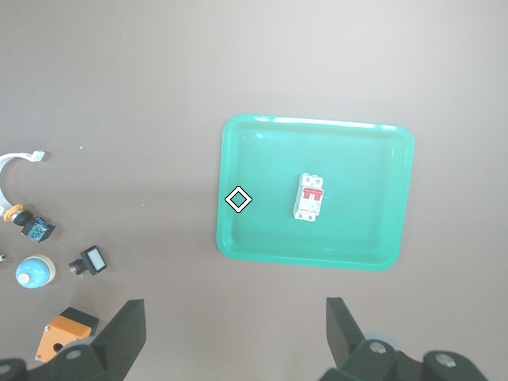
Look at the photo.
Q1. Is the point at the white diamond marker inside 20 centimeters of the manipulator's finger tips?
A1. no

